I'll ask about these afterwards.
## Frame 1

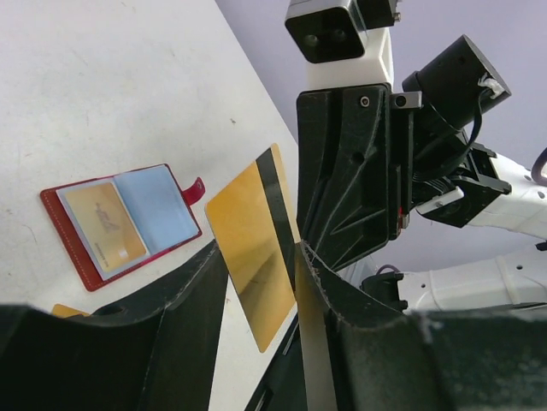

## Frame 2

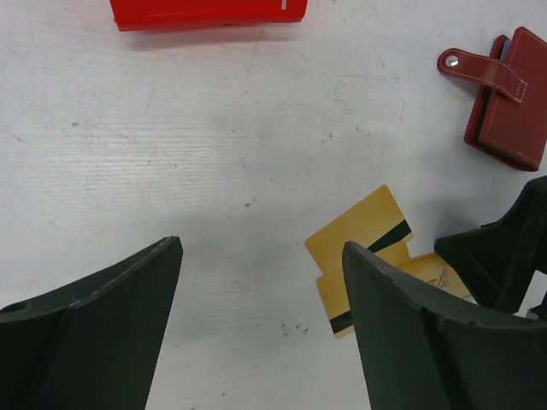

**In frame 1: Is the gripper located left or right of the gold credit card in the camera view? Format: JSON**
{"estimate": "right"}

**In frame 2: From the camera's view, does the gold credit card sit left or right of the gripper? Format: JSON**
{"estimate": "right"}

